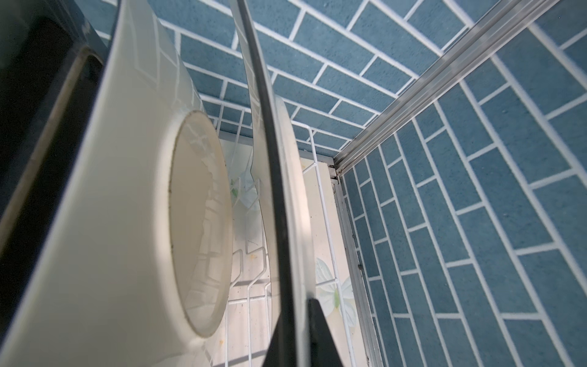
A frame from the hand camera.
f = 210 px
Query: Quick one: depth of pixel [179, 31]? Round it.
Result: Maybe 0.25 m.
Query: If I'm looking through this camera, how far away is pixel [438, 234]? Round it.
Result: I'd estimate 0.33 m.
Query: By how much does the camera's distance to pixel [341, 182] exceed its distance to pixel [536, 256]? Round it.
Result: 0.31 m behind.
